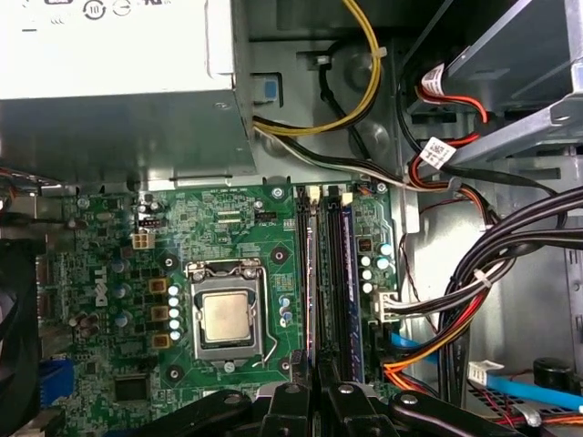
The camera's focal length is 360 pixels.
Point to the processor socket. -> (x=224, y=314)
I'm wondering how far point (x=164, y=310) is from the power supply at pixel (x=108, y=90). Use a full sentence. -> The vector from the power supply at pixel (x=108, y=90) to point (x=164, y=310) has a length of 0.163m.
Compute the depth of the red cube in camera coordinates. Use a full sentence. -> I can't see the red cube here.
